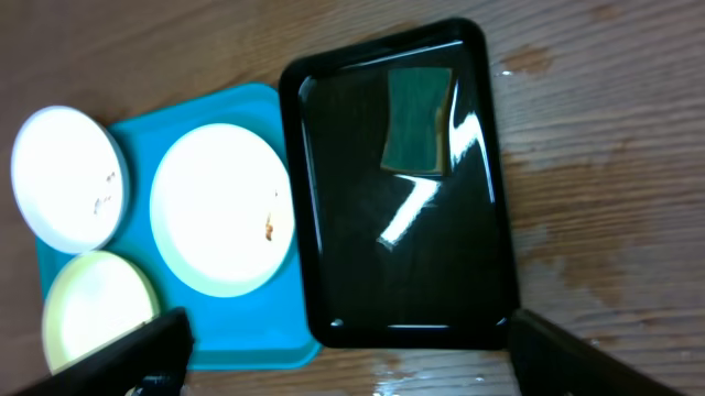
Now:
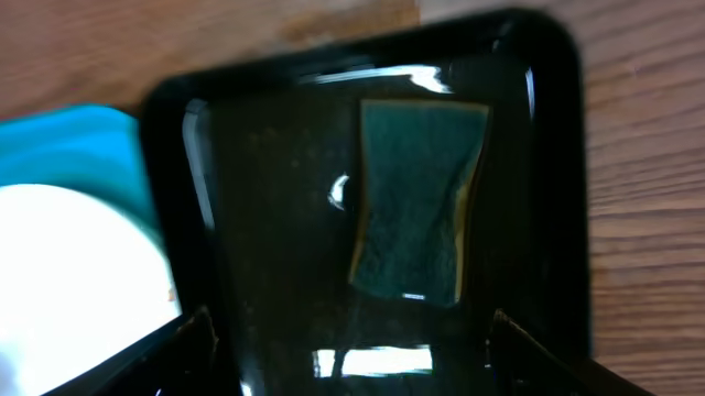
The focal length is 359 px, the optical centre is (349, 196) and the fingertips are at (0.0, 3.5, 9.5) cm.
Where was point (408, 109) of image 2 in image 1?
[409, 70]
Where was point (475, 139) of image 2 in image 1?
[444, 84]
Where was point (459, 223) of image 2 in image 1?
[438, 127]
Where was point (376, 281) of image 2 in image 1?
[394, 159]
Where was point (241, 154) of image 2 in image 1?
[327, 107]
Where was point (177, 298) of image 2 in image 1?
[289, 182]
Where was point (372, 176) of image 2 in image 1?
[393, 105]
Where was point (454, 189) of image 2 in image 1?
[434, 109]
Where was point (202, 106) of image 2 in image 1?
[309, 82]
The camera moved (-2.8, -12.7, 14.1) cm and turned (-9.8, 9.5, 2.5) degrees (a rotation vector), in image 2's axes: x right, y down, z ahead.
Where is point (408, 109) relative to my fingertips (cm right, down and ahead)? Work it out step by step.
In image 1: (409, 70)
Lens distortion: small
With the camera's turn undone = (409, 70) rotated by (9.8, -9.5, -2.5) degrees = (344, -3)
Shift in y = -3 - 109 = -112 px
Pixels from centre = -3 - 196 = -199 px
Depth = (focal length · move down - pixels from centre · move ahead) / shift = (359 · (-12.7) - (-199) · 14.1) / (-112) = (-4559.3 - (-2805.9)) / (-112) = -1753.4 / (-112) = 15.7 cm
Right of the camera = (x - centre x) · depth / focal length = (408 - 349) · 15.7 / 359 = 2.6 cm
Down from the camera = (y - centre y) · depth / focal length = (109 - 196) · 15.7 / 359 = -3.8 cm
Offset = (right, down, depth) - fingertips = (2.6, -3.8, 15.7) - (0.0, 3.5, 9.5) = (2.6, -7.3, 6.2) cm
Between the fingers? no
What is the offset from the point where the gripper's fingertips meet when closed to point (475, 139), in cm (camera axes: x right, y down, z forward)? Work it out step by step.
In image 1: (444, 84)
Lens distortion: small
With the camera's turn undone = (444, 84) rotated by (9.8, -9.5, -2.5) degrees = (380, 14)
Shift in y = 14 - 139 = -125 px
Pixels from centre = 14 - 196 = -182 px
Depth = (focal length · move down - pixels from centre · move ahead) / shift = (359 · (-12.7) - (-182) · 14.1) / (-125) = (-4559.3 - (-2566.2)) / (-125) = -1993.1 / (-125) = 15.9 cm
Right of the camera = (x - centre x) · depth / focal length = (475 - 349) · 15.9 / 359 = 5.6 cm
Down from the camera = (y - centre y) · depth / focal length = (139 - 196) · 15.9 / 359 = -2.5 cm
Offset = (right, down, depth) - fingertips = (5.6, -2.5, 15.9) - (0.0, 3.5, 9.5) = (5.6, -6.0, 6.4) cm
Between the fingers? no
